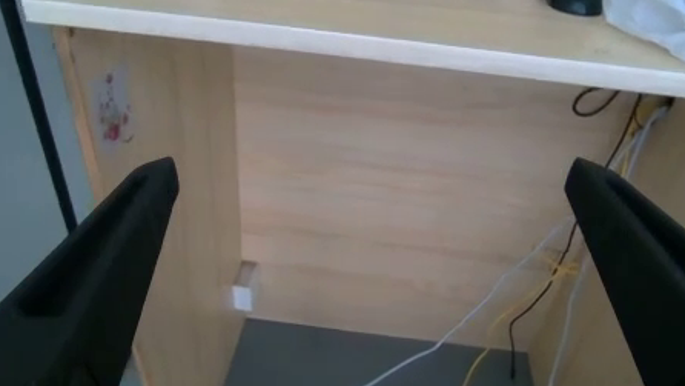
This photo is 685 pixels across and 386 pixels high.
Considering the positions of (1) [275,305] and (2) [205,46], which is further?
(1) [275,305]

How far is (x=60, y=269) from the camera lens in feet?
0.290

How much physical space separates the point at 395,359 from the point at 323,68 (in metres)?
0.736

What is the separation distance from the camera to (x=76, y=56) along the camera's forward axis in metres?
0.446

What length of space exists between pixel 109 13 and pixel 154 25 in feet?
0.118

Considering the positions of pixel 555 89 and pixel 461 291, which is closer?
pixel 555 89

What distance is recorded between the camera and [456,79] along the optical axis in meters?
0.890

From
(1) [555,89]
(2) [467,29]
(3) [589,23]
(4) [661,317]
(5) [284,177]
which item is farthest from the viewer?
(5) [284,177]

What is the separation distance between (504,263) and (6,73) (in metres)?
2.161

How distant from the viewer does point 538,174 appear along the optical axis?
0.985 metres

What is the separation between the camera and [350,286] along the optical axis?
47.94 inches

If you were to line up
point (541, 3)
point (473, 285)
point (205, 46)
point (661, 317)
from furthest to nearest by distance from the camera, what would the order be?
point (473, 285)
point (205, 46)
point (541, 3)
point (661, 317)

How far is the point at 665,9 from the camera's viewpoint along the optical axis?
0.415 metres

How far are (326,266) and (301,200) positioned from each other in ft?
0.657

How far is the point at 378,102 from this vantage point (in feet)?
3.045

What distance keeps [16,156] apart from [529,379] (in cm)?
181.3

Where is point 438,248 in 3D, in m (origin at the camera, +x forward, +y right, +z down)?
(1.119, 0.215, 0.126)

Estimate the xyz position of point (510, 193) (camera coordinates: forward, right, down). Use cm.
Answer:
(101.8, 34.3, 0.2)

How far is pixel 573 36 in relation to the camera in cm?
42.8

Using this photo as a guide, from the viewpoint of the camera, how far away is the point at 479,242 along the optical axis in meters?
1.098

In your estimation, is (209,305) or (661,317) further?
(209,305)

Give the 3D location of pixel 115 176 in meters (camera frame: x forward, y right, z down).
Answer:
(0.547, -0.250, -0.018)

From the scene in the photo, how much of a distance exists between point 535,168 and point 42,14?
85.7cm
